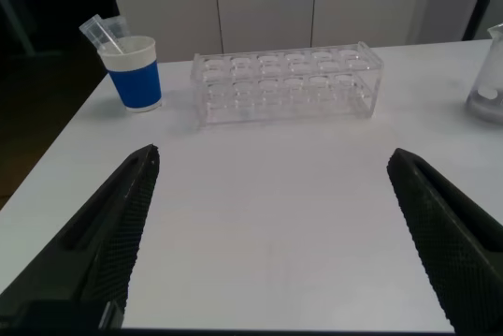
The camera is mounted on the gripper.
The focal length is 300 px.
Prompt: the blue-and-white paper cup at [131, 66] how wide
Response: Measured across, the blue-and-white paper cup at [131, 66] comes to 6 cm.

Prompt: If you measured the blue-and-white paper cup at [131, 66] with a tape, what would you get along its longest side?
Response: From one end to the other, the blue-and-white paper cup at [131, 66] is roughly 10 cm.

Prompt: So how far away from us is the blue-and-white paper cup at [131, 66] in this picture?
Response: Along the camera's viewing axis, the blue-and-white paper cup at [131, 66] is 40 cm out.

